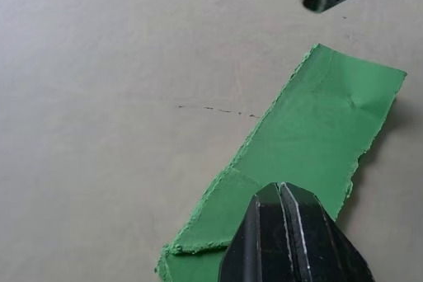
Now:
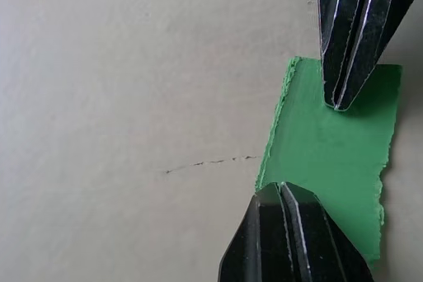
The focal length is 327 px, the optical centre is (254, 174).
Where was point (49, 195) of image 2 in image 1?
[76, 96]
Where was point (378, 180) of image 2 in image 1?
[355, 162]
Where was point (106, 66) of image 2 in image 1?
[157, 15]
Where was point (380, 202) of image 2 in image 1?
[352, 180]
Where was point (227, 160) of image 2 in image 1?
[234, 112]
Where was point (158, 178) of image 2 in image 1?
[171, 109]
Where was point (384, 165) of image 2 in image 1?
[365, 151]
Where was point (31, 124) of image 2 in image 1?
[80, 39]
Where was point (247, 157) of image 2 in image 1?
[251, 115]
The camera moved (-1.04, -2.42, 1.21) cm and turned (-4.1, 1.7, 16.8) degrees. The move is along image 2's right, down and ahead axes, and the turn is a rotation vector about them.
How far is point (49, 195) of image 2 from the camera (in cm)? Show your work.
Match in image 1: (76, 96)
Lens distortion: small
Without the rotation = (76, 96) rotated by (4.1, -1.7, -16.8) degrees = (42, 128)
Parallax in y = 128 − 195 = -67 px
Pixels from centre = 128 − 174 = -46 px
Depth = (focal length × move down − pixels from centre × move ahead) / parallax = (327 × (-2.42) − (-46) × 1.21) / (-67) = (-791.34 − (-55.66)) / (-67) = -735.68 / (-67) = 11.0 cm
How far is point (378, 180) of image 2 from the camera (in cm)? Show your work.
Match in image 1: (355, 162)
Lens distortion: small
Without the rotation = (355, 162) rotated by (4.1, -1.7, -16.8) degrees = (334, 112)
Parallax in y = 112 − 180 = -68 px
Pixels from centre = 112 − 174 = -62 px
Depth = (focal length × move down − pixels from centre × move ahead) / parallax = (327 × (-2.42) − (-62) × 1.21) / (-68) = (-791.34 − (-75.02)) / (-68) = -716.32 / (-68) = 10.5 cm
